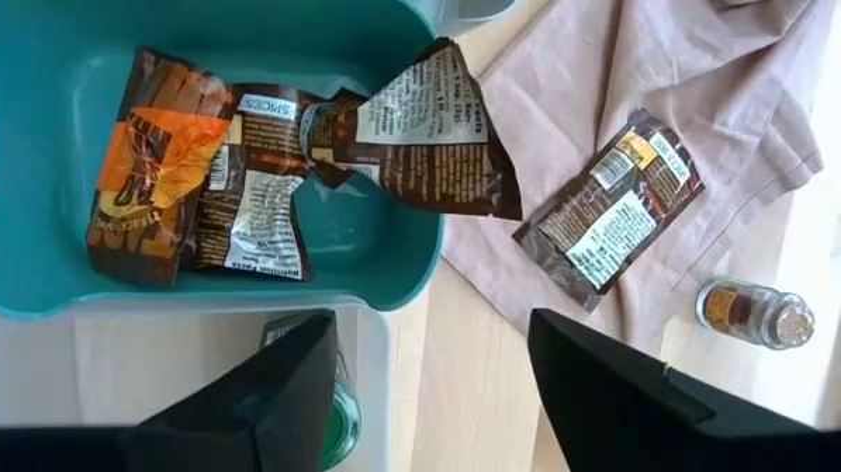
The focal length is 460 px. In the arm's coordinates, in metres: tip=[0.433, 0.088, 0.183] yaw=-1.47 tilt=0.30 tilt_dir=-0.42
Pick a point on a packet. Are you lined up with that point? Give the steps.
Packet: pixel (592, 229)
Spot straight below the gripper: (365, 253)
Gap right in the image: about 0.156 m
Gap up in the image: about 0.014 m
Image right, in the arm's axes = (cos(yaw), sin(yaw)) = (cos(-1.47), sin(-1.47)) = (0.101, -0.995)
Image up, in the arm's axes = (-sin(yaw), cos(yaw)) = (0.995, 0.101)
Move = gap right * image right + gap up * image up = 0.156 * (0.101, -0.995) + 0.014 * (0.995, 0.101) = (0.030, -0.154) m
New position = tip + move = (0.433, 0.088) + (0.030, -0.154) = (0.463, -0.066) m
Length of the move = sqrt(0.030^2 + (-0.154)^2) = 0.157 m
Lined up (within 0.02 m)? 0.157 >= 0.02, so no
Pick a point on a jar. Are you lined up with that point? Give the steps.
Jar: pixel (761, 315)
Spot straight below the gripper: (365, 253)
Gap right in the image: about 0.264 m
Gap up in the image: about -0.042 m
Image right, in the arm's axes = (cos(yaw), sin(yaw)) = (cos(-1.47), sin(-1.47)) = (0.101, -0.995)
Image up, in the arm's axes = (-sin(yaw), cos(yaw)) = (0.995, 0.101)
Move = gap right * image right + gap up * image up = 0.264 * (0.101, -0.995) + (-0.042) * (0.995, 0.101) = (-0.015, -0.267) m
New position = tip + move = (0.433, 0.088) + (-0.015, -0.267) = (0.418, -0.179) m
Length of the move = sqrt((-0.015)^2 + (-0.267)^2) = 0.267 m
Lined up (within 0.02 m)? 0.267 >= 0.02, so no
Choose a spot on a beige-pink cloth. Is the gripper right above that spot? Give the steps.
Beige-pink cloth: pixel (710, 62)
Spot straight below the gripper: (365, 253)
Gap right in the image: about 0.222 m
Gap up in the image: about 0.123 m
Image right, in the arm's axes = (cos(yaw), sin(yaw)) = (cos(-1.47), sin(-1.47)) = (0.101, -0.995)
Image up, in the arm's axes = (-sin(yaw), cos(yaw)) = (0.995, 0.101)
Move = gap right * image right + gap up * image up = 0.222 * (0.101, -0.995) + 0.123 * (0.995, 0.101) = (0.145, -0.208) m
New position = tip + move = (0.433, 0.088) + (0.145, -0.208) = (0.578, -0.120) m
Length of the move = sqrt(0.145^2 + (-0.208)^2) = 0.254 m
Lined up (within 0.02 m)? 0.254 >= 0.02, so no
